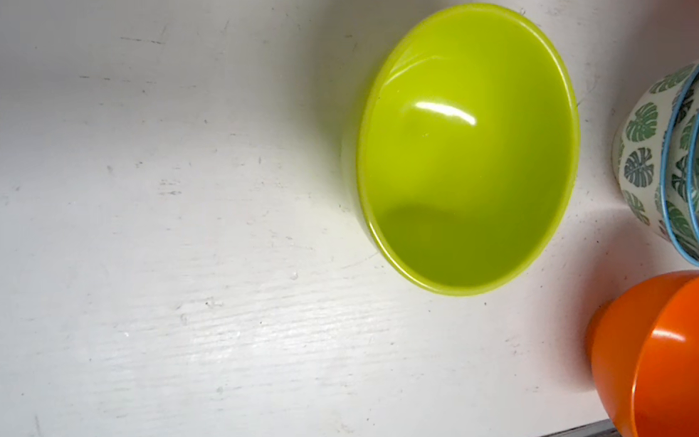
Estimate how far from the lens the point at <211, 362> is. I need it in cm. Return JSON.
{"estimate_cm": 22.3}
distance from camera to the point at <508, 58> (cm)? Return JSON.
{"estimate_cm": 21.1}
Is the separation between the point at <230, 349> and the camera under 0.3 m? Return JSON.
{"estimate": true}
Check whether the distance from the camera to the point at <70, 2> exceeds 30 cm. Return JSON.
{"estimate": false}
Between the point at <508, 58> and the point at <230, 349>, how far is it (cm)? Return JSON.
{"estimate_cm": 17.7}
